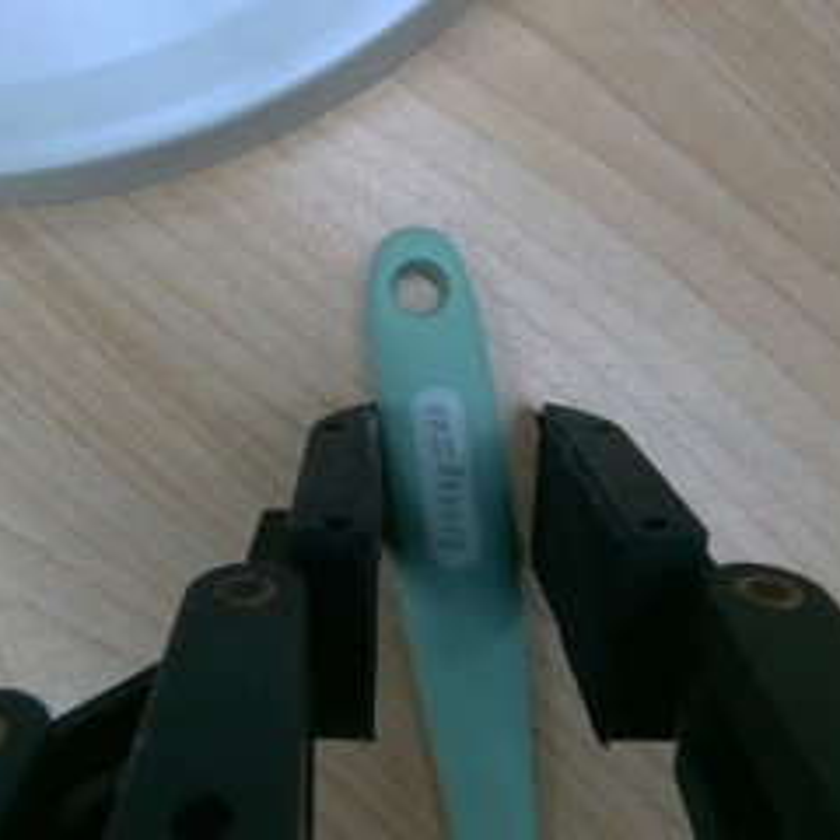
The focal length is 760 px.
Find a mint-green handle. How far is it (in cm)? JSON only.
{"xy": [428, 358], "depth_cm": 9.0}
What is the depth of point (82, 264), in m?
0.111
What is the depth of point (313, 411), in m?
0.112
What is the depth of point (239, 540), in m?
0.112
